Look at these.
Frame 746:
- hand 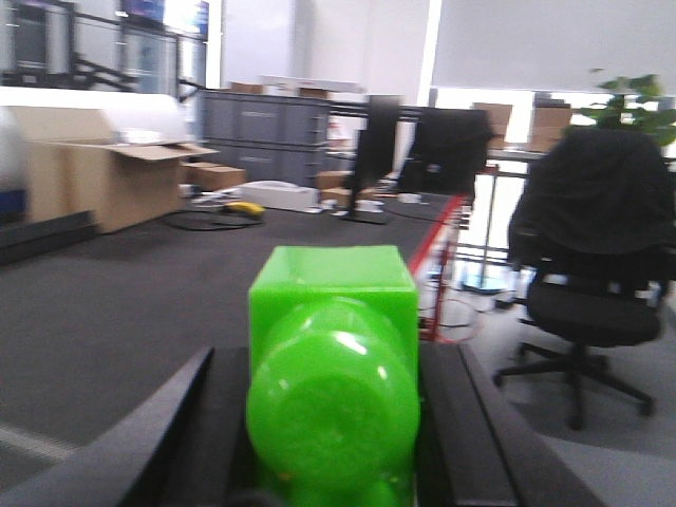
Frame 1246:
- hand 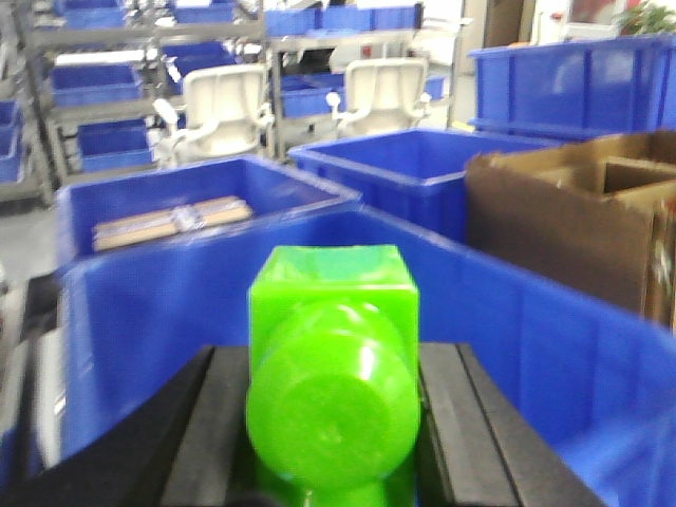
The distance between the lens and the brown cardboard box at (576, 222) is 515mm.
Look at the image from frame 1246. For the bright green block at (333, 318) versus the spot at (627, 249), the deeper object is the spot at (627, 249).
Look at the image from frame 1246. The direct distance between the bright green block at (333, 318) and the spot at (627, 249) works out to 449mm.
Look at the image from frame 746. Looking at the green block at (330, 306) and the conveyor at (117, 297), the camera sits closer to the green block.
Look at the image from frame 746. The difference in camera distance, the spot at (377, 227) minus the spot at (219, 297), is 687mm.
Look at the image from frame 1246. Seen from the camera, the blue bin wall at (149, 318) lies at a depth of 533mm.
